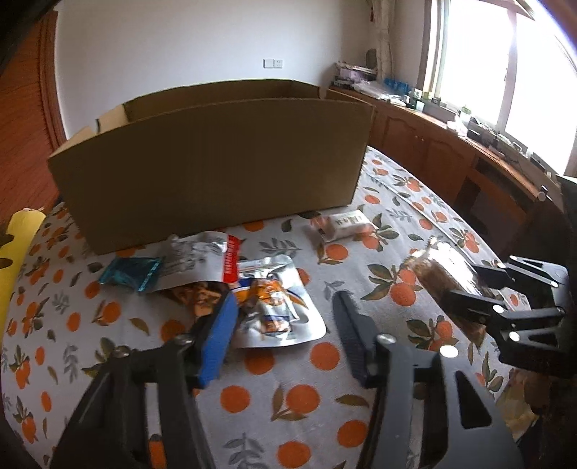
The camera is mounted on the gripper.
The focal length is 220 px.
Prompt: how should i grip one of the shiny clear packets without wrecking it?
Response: gently, with a light squeeze

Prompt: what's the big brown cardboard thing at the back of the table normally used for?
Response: it's a box, normally used for storing or shipping things.

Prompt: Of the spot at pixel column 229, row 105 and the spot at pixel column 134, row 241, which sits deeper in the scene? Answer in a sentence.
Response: Comparing how far the spot at pixel column 229, row 105 and the spot at pixel column 134, row 241 are from the camera, the farther is the spot at pixel column 134, row 241.

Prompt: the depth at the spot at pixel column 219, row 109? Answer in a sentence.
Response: From where the picture was taken, the spot at pixel column 219, row 109 is about 0.132 m away.

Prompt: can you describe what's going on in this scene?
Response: a table with a patterned cloth has a big open cardboard box and several small packets on it. black robot grippers reach in from the bottom and the right, and the one on the right is by a shiny packet. there's a bright window and a cluttered wooden counter behind.

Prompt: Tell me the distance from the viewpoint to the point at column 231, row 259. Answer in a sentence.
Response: The depth of the point at column 231, row 259 is 0.175 m.

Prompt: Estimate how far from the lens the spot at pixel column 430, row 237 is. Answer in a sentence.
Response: The spot at pixel column 430, row 237 has a depth from the camera of 0.228 m.

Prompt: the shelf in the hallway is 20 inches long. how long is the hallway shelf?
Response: the hallway shelf is 20 inches long.

